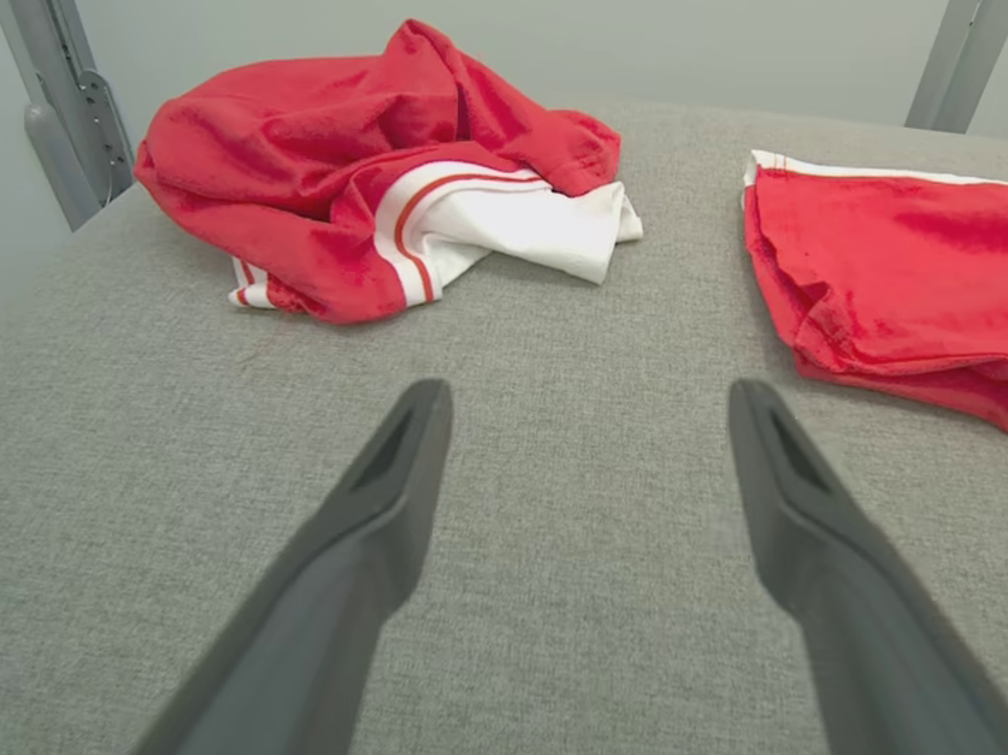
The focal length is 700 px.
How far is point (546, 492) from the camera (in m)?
0.230
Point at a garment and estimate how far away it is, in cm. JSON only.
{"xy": [363, 170], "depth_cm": 29.6}
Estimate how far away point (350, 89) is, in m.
0.368
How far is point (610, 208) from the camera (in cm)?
30.6
